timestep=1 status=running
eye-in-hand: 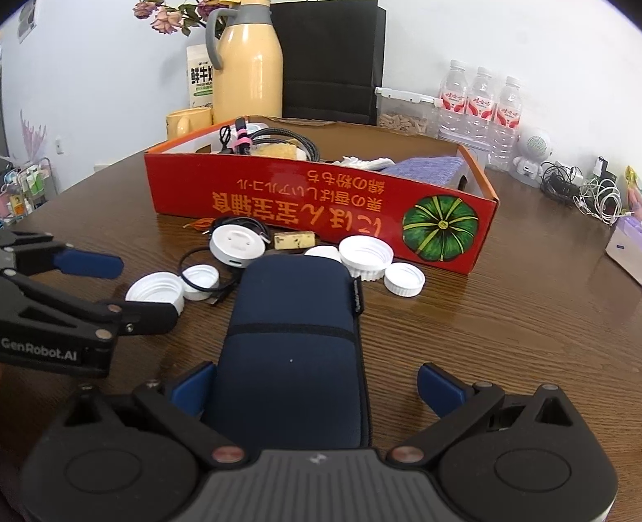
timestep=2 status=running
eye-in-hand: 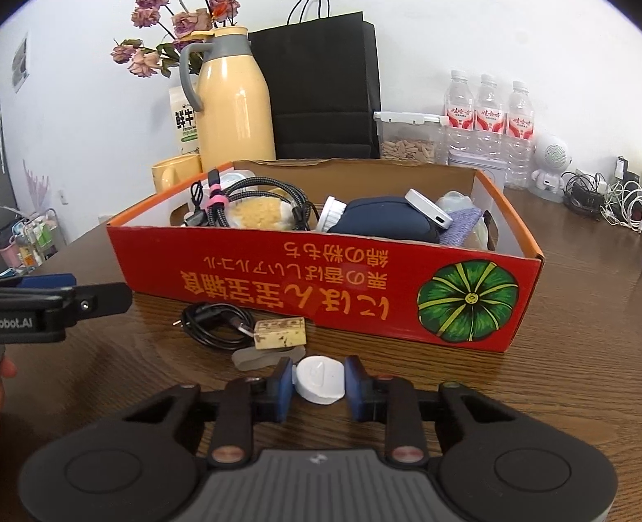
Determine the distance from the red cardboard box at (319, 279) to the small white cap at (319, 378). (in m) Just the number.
0.069

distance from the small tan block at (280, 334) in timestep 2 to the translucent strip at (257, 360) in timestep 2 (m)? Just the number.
0.021

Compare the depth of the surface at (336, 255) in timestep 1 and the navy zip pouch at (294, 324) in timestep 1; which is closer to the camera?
navy zip pouch at (294, 324) in timestep 1

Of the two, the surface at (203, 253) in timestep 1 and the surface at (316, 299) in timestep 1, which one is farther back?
surface at (203, 253) in timestep 1

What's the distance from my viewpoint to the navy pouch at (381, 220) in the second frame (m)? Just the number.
0.202

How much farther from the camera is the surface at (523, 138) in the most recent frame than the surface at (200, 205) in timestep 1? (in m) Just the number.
0.182

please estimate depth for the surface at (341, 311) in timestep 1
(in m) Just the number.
0.147

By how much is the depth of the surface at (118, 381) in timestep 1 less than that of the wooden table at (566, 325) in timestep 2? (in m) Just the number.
0.044

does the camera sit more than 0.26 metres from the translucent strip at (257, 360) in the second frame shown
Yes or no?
no

